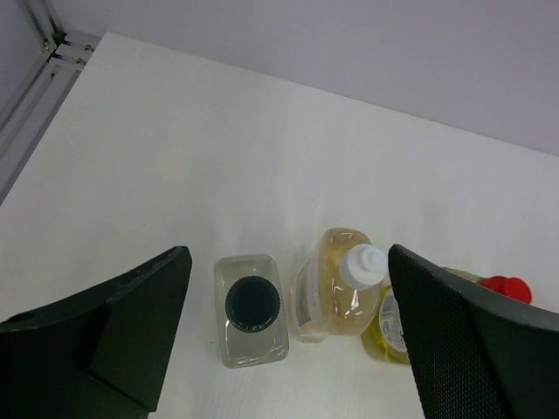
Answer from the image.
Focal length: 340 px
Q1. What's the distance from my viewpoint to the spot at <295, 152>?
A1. ~48.5 cm

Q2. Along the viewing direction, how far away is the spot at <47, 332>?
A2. ~6.4 cm

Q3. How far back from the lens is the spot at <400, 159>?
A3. ~51.4 cm

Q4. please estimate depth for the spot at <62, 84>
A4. ~47.7 cm

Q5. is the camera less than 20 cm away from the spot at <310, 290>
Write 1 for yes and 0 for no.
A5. 0

